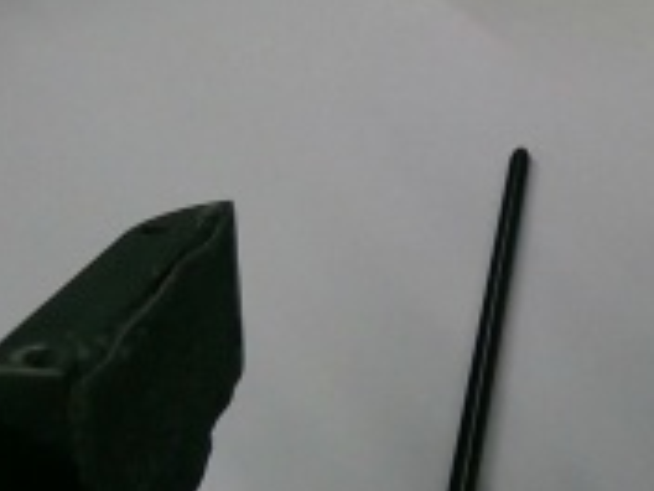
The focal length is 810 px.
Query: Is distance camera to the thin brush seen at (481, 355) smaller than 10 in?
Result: Yes.
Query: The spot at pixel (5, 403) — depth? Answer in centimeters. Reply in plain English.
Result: The spot at pixel (5, 403) sits 7.0 cm from the camera.
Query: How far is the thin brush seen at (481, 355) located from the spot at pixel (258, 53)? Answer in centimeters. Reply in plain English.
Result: The thin brush seen at (481, 355) and the spot at pixel (258, 53) are 13.5 cm apart.
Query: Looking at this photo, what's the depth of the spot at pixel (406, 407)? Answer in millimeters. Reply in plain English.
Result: The estimated depth of the spot at pixel (406, 407) from the camera is 181 mm.
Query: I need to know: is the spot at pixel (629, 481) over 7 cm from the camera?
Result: Yes.
